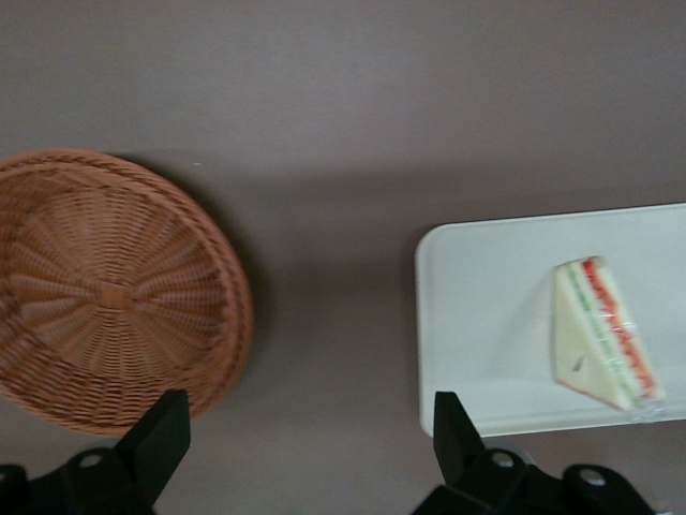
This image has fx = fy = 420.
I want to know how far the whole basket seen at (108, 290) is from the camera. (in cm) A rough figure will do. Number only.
43
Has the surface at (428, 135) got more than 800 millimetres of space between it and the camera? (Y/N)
N
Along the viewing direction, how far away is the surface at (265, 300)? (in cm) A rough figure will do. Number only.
45
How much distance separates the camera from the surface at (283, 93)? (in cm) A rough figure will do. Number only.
38
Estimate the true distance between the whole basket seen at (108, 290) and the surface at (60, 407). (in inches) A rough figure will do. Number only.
5
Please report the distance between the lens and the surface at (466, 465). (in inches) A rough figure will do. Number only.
4
